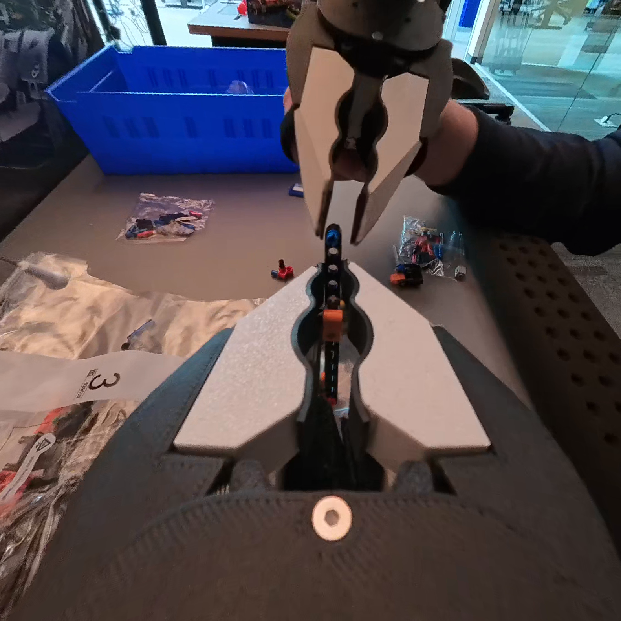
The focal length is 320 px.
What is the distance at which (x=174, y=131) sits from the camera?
398 millimetres

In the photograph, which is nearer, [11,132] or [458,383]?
[458,383]

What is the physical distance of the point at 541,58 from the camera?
3089mm

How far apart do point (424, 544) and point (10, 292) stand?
1.169 ft

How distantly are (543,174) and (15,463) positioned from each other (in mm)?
450

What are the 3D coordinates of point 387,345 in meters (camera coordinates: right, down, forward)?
(0.022, 0.010, 0.087)

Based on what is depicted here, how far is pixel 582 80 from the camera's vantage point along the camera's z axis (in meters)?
2.829

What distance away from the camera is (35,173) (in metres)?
0.403

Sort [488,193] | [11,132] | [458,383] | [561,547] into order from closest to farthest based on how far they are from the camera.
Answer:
1. [561,547]
2. [458,383]
3. [488,193]
4. [11,132]

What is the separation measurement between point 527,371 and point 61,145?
602mm

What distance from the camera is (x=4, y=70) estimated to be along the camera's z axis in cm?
35.7

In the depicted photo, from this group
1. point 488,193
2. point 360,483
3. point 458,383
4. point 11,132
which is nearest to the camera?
point 458,383

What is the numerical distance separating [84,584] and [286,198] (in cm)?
40.9

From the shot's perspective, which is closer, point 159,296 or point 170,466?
point 170,466

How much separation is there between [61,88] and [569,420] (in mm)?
607

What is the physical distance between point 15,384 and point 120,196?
0.877ft

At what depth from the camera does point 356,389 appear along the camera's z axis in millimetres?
75

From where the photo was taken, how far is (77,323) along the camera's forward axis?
27.7 centimetres

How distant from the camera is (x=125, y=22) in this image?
3202 mm

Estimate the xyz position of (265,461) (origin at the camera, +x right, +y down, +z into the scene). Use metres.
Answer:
(-0.009, 0.032, 0.070)

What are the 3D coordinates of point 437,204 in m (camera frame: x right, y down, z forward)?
(0.169, -0.140, 0.397)

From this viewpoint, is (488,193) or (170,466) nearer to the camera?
(170,466)

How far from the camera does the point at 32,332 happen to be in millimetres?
266
